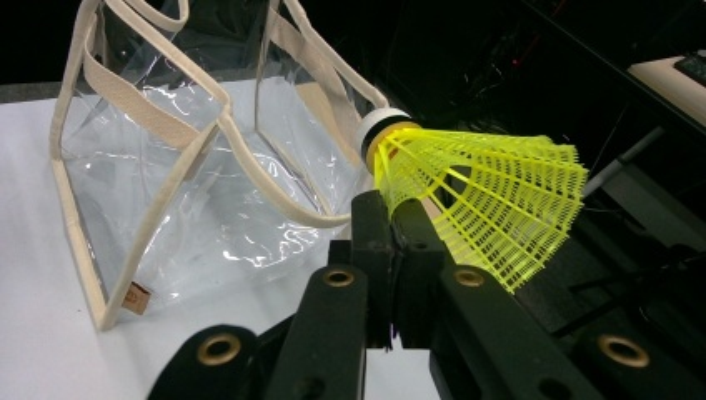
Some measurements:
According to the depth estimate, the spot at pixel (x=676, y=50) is 110.3cm from the camera.
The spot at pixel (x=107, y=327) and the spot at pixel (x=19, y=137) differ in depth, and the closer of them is the spot at pixel (x=107, y=327).
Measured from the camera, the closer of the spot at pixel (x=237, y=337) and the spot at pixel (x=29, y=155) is the spot at pixel (x=237, y=337).
